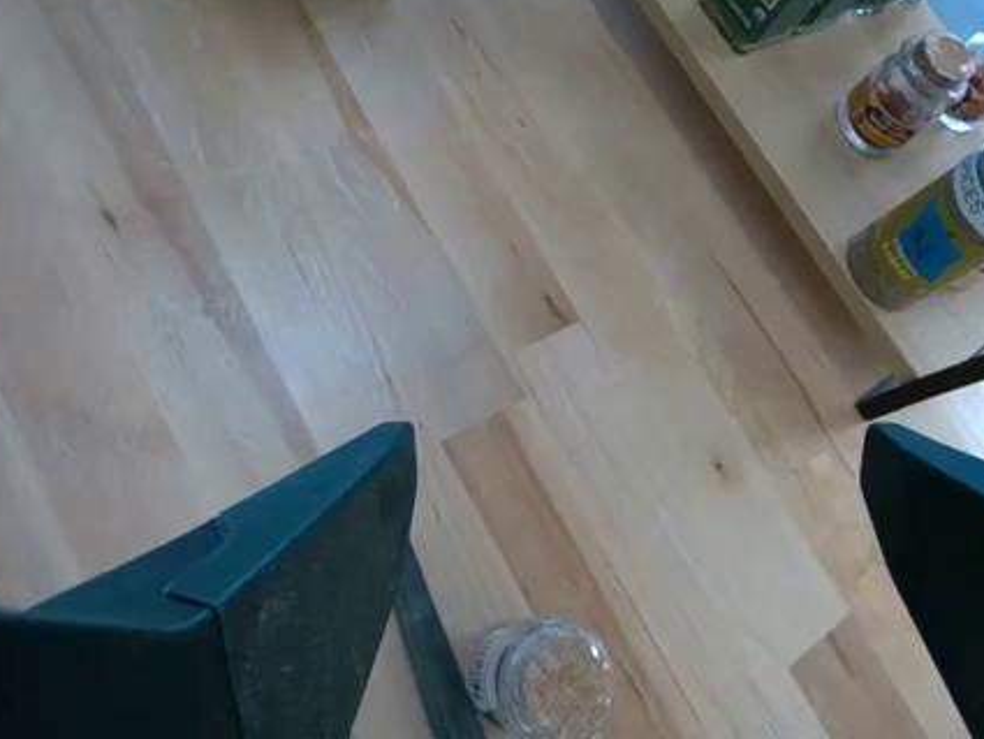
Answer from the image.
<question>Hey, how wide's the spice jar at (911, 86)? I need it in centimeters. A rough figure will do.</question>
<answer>4 centimeters.</answer>
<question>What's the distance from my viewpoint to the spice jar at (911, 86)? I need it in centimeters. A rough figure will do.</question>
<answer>36 centimeters.</answer>
